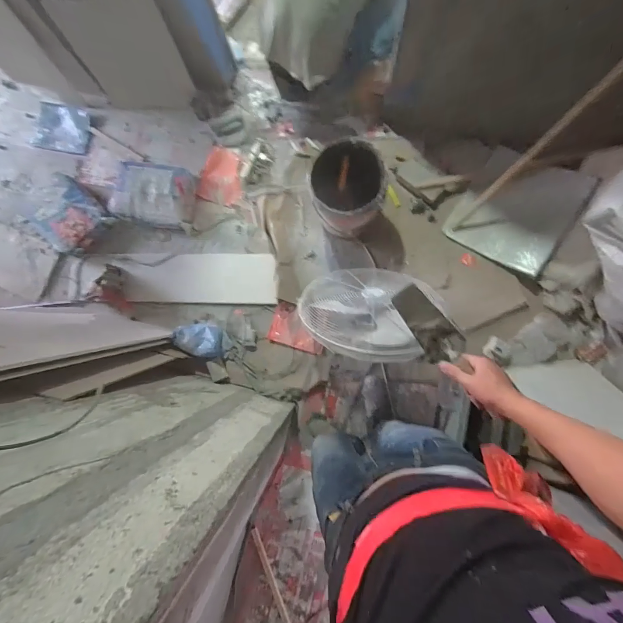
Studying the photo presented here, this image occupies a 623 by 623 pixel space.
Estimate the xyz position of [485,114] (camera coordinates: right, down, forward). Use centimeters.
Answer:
(73.7, -83.8, 137.0)

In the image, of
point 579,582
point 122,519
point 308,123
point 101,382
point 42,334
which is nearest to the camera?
point 579,582

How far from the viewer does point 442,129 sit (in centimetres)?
150.3

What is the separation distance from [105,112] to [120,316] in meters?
1.13

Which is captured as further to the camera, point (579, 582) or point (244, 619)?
point (244, 619)

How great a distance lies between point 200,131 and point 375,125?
90.0 cm

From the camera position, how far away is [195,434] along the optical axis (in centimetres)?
91.3

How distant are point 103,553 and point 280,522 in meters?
1.37

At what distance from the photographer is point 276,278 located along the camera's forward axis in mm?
1587

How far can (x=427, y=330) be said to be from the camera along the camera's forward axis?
2.376ft

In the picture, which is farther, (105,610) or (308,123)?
(308,123)

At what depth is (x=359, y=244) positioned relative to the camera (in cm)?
155.5

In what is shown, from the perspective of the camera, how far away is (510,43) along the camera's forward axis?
1174 millimetres

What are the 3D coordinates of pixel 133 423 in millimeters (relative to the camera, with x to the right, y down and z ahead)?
(-481, 301, 870)

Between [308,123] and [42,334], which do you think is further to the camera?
[308,123]

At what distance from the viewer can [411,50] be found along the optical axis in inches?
53.22

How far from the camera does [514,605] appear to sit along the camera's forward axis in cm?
23.4

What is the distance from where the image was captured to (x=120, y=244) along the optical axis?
1733mm

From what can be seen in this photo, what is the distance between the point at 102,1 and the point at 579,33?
1847 mm

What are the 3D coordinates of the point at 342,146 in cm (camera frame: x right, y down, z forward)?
(12.8, -68.8, 134.2)

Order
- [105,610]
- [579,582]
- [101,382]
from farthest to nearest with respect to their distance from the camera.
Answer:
[101,382], [105,610], [579,582]

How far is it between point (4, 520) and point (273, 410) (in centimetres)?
91.6

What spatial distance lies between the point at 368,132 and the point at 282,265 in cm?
83.4
